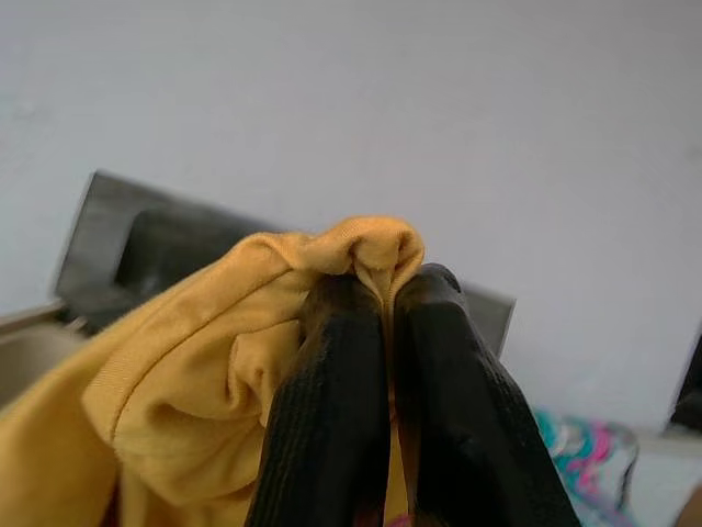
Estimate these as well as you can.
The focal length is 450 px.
[request] Which one is farther, camera-wise: the spot at pixel (472, 371) or the spot at pixel (405, 282)?
[A] the spot at pixel (472, 371) [B] the spot at pixel (405, 282)
[reply] B
[request] the depth at the spot at pixel (276, 355)?
[A] 18.6 centimeters [B] 8.6 centimeters [C] 3.9 centimeters [D] 1.8 centimeters
[reply] B
[request] What's the camera depth reading for the spot at pixel (131, 447)?
[A] 12.5 centimeters [B] 7.9 centimeters
[reply] B
